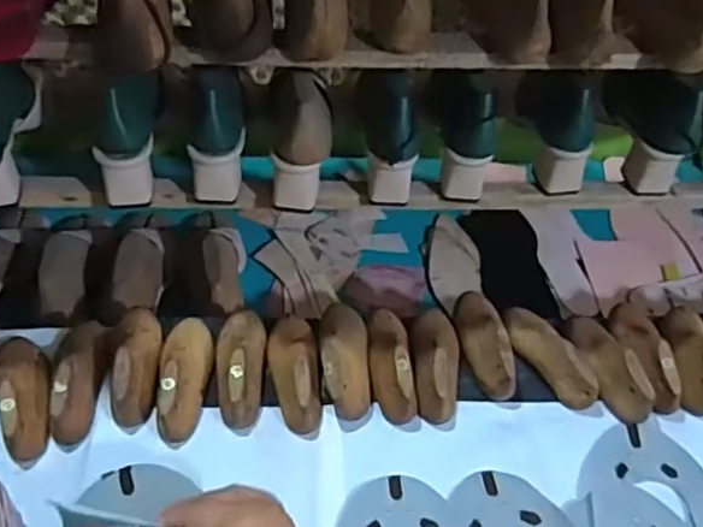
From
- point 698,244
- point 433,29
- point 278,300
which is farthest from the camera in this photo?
point 698,244

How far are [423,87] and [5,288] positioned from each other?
23.46 inches

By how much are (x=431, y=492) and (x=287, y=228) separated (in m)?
0.512

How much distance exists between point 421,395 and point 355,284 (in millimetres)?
332

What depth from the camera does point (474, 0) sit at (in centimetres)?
70.5

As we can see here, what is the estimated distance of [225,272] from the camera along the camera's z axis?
2.977ft

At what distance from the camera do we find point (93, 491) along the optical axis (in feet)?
2.211

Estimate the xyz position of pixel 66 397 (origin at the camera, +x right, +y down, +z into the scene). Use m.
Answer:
(-0.271, 0.128, 0.692)

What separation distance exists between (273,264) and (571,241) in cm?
46.0

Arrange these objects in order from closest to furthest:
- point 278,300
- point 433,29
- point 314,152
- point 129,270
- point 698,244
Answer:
point 433,29, point 314,152, point 129,270, point 278,300, point 698,244

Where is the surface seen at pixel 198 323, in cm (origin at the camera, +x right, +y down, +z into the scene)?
(-16.7, 6.5, 78.7)

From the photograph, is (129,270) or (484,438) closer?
(484,438)

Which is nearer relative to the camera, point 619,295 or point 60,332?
point 60,332

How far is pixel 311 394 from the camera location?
0.723 meters

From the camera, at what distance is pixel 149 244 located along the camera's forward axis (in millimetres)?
965

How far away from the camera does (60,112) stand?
3.489ft

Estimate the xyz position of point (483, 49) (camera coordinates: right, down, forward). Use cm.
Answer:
(12.3, -19.9, 66.6)

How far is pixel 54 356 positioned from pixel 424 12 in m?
0.509

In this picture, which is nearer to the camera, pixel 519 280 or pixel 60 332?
pixel 60 332

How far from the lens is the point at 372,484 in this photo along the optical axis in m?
0.700

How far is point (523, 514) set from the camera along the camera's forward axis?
680 millimetres

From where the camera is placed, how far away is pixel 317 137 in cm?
73.4

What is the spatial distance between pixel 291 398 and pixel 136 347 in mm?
173
